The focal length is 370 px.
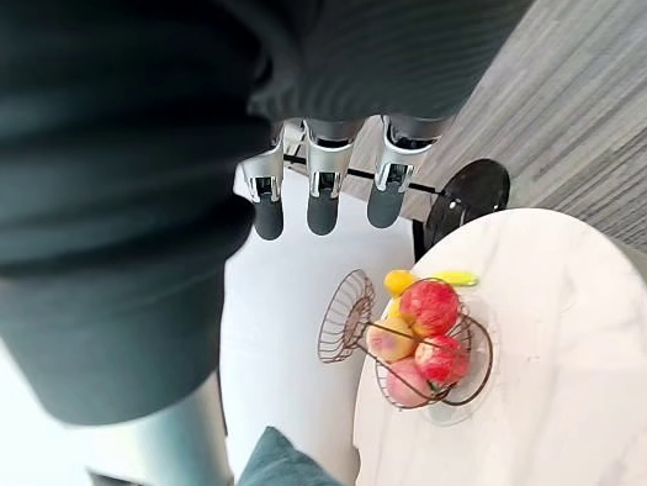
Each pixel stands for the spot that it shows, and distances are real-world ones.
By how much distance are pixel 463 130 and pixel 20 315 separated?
1.488 meters

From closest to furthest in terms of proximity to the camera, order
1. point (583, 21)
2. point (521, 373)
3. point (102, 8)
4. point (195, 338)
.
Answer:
point (102, 8)
point (195, 338)
point (521, 373)
point (583, 21)

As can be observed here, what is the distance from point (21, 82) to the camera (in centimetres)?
3.7

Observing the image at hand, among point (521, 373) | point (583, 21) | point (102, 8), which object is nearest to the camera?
point (102, 8)

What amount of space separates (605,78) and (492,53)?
1049 millimetres

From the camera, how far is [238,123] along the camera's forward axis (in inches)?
2.18

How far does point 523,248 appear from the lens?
55.3 cm

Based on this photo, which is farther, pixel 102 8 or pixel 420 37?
pixel 420 37

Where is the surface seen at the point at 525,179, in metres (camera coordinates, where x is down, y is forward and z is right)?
(-0.160, 1.007, 0.513)

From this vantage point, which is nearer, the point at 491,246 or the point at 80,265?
the point at 80,265

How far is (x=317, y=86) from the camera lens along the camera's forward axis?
70mm

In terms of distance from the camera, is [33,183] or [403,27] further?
[403,27]

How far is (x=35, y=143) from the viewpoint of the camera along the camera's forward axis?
0.040 metres

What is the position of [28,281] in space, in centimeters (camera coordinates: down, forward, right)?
(0.5, 4.6, -3.9)

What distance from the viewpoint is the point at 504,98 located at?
47.70 inches

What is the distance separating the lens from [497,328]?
1.751 ft

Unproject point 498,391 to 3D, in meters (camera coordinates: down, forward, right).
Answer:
(0.190, 0.489, 0.222)

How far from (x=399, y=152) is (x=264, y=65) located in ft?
0.291

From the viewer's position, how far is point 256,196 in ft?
0.516

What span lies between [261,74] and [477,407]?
556 mm

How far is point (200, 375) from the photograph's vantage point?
65 millimetres

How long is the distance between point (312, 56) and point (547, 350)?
49.4 centimetres

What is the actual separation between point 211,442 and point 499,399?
0.504 meters
